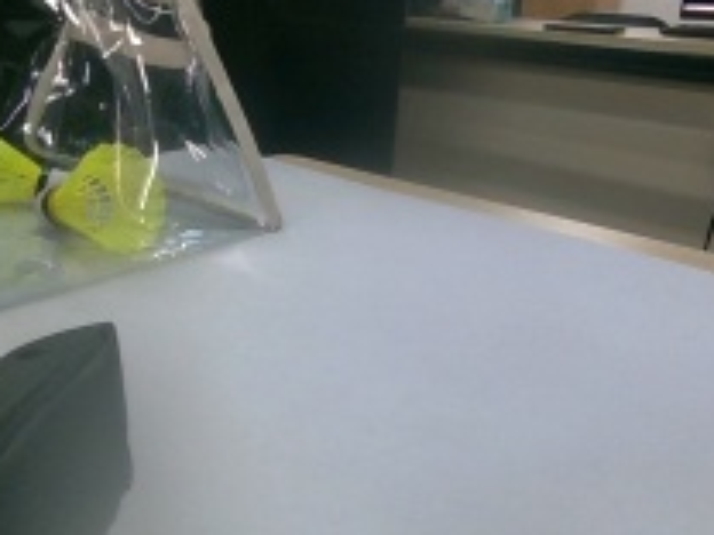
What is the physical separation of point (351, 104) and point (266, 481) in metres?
1.018

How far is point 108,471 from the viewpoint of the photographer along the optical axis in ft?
0.272

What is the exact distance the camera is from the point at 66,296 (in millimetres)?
402

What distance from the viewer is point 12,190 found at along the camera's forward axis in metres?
0.429

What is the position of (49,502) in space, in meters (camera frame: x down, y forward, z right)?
(0.022, 0.071, -0.029)

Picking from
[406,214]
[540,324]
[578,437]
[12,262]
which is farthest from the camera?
[406,214]

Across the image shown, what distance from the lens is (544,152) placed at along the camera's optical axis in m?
1.366

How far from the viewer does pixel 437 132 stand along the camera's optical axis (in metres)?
1.523

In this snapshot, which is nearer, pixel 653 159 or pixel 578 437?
pixel 578 437

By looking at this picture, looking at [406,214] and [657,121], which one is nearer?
[406,214]

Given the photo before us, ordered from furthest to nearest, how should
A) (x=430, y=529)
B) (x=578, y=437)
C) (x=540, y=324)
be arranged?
(x=540, y=324), (x=578, y=437), (x=430, y=529)

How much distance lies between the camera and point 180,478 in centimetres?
25.4

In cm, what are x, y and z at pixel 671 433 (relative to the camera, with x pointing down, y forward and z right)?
(6.5, 27.9, 12.2)

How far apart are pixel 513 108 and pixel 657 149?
28.6 centimetres

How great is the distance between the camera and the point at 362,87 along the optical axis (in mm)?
1204

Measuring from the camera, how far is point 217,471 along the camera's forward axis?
258 millimetres

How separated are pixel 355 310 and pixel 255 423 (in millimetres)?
116

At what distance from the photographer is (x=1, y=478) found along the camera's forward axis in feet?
0.208

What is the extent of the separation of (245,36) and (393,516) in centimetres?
107.6

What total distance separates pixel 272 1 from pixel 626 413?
1.031 metres

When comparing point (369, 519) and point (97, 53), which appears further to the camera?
point (97, 53)

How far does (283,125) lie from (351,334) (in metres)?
0.919

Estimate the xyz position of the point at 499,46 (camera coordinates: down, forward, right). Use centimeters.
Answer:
(-40.7, 137.7, 26.4)
